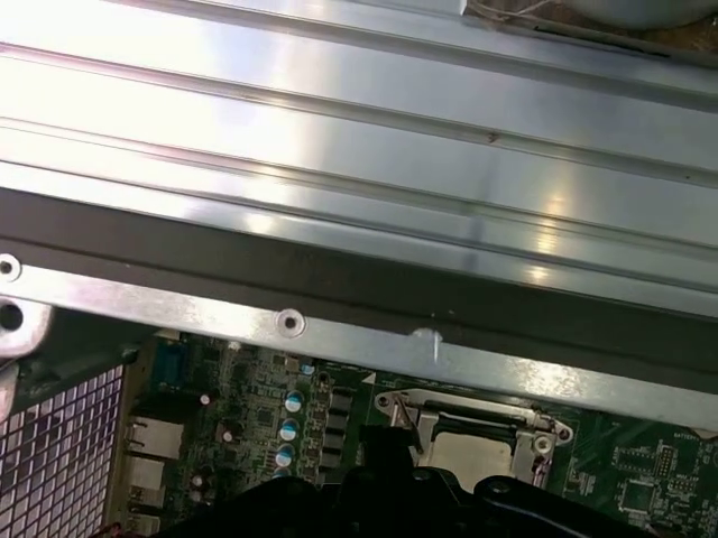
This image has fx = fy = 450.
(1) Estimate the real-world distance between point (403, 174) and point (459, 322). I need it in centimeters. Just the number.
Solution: 18.6
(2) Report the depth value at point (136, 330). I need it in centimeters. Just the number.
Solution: 15.1
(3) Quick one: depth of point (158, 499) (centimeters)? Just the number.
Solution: 22.0
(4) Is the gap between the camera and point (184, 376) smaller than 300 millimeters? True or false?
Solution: True
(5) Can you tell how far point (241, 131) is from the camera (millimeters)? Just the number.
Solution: 248
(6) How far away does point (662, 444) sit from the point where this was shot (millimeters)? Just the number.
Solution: 230
